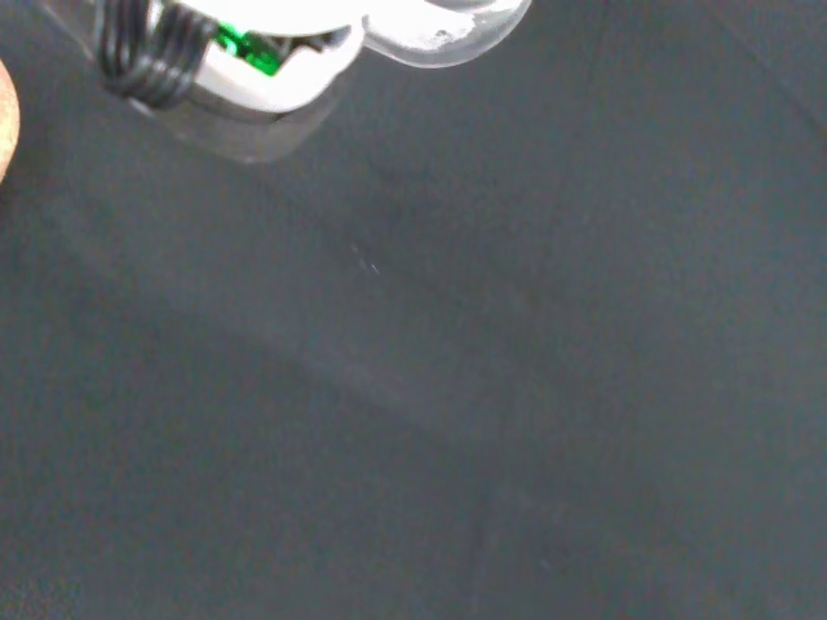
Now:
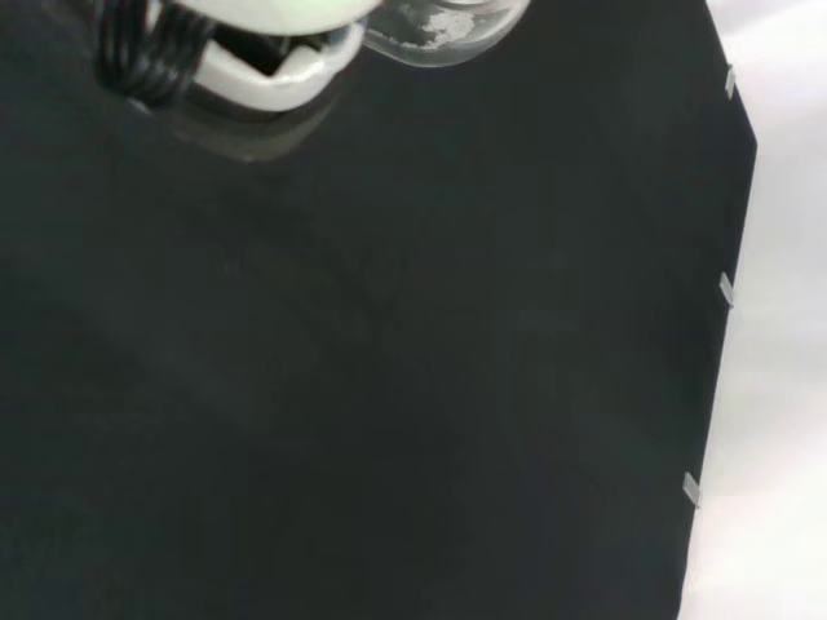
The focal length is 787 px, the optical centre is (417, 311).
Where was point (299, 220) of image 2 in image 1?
[429, 208]
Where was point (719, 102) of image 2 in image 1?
out of view
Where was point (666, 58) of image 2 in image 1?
out of view
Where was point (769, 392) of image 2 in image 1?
out of view
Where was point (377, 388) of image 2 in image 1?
[549, 361]
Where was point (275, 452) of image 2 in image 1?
[456, 441]
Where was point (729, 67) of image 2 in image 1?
out of view
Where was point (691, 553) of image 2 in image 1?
out of view
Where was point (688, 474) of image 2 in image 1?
out of view
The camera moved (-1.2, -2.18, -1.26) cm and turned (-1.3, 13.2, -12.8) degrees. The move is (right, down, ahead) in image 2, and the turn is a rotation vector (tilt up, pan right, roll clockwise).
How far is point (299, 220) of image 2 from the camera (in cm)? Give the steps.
In image 1: (429, 208)
Lens distortion: small
With the camera's turn undone = (429, 208) rotated by (1.3, -13.2, 12.8) degrees = (272, 172)
Shift in y = 172 − 220 = -48 px
Pixels from centre = 172 − 311 = -139 px
Depth = (focal length × move down − pixels from centre × move ahead) / shift = (787 × (-2.18) − (-139) × (-1.26)) / (-48) = (-1715.66 − 175.14) / (-48) = -1890.8 / (-48) = 39.4 cm
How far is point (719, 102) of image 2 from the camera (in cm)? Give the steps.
In image 1: out of view, so can't triangulate
Estimated depth ≈ 92.7 cm
